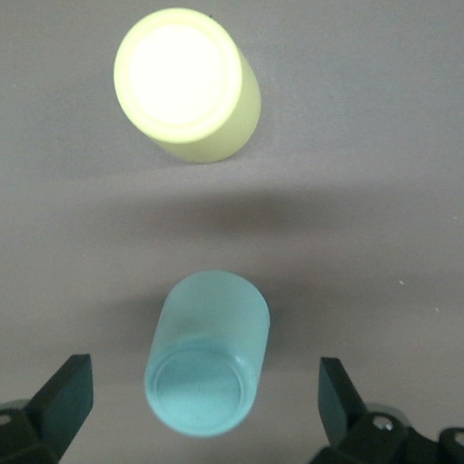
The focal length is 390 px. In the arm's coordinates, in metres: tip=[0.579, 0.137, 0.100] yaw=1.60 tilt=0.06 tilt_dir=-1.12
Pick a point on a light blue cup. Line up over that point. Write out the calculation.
Light blue cup: pixel (211, 333)
Where the gripper would land: (214, 343)
Offset right in the image ≈ -0.002 m
Offset up in the image ≈ 0.002 m
Image right, in the arm's axes = (cos(yaw), sin(yaw)) = (cos(1.60), sin(1.60)) = (-0.029, 1.000)
Image up, in the arm's axes = (-sin(yaw), cos(yaw)) = (-1.000, -0.029)
Move = offset right × image right + offset up × image up = -0.002 × (-0.029, 1.000) + 0.002 × (-1.000, -0.029) = (-0.002, -0.002) m
Goal = tip + move = (0.579, 0.137) + (-0.002, -0.002) = (0.577, 0.135) m
Length of the move = √((-0.002)² + (-0.002)²) = 0.003 m
Lined up already (within 0.02 m)? 0.003 < 0.02, so yes
